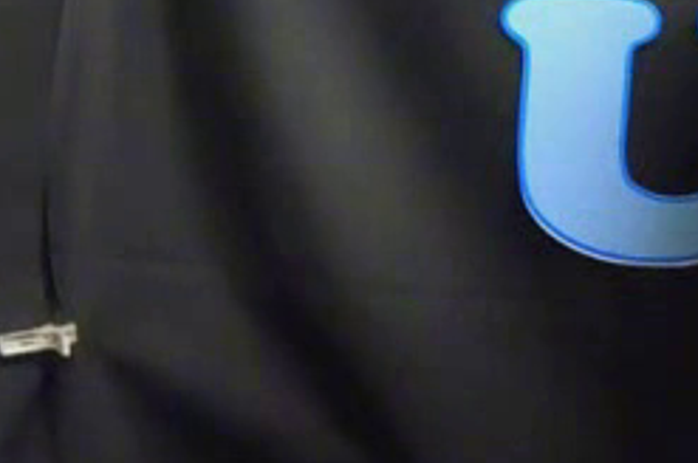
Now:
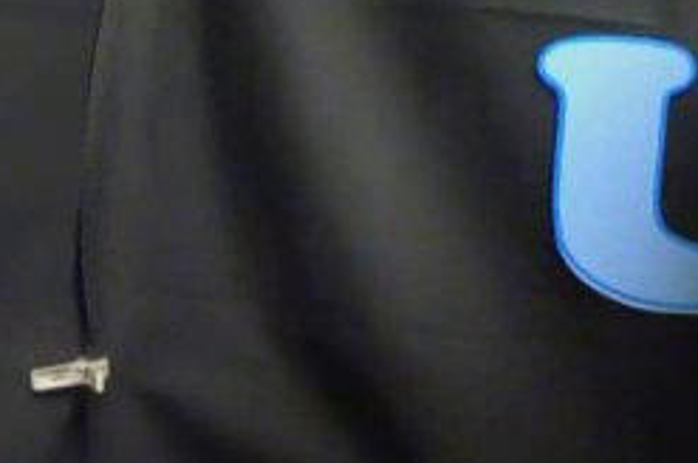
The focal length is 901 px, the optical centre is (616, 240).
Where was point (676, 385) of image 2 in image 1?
[642, 340]
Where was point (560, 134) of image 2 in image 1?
[525, 88]
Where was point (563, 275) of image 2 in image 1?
[530, 230]
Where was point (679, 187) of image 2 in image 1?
[645, 140]
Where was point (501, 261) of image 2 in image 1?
[466, 217]
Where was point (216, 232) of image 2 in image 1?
[181, 195]
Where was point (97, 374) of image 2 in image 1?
[64, 338]
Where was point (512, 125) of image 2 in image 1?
[477, 81]
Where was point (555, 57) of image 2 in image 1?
[519, 12]
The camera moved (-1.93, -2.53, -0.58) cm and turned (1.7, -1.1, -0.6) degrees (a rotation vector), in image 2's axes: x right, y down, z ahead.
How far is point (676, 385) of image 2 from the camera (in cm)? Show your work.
Match in image 1: (642, 340)
Lens distortion: too large to triangulate
Depth ≈ 93.4 cm
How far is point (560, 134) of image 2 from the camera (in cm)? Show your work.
Match in image 1: (525, 88)
Lens distortion: too large to triangulate
Depth ≈ 92.2 cm
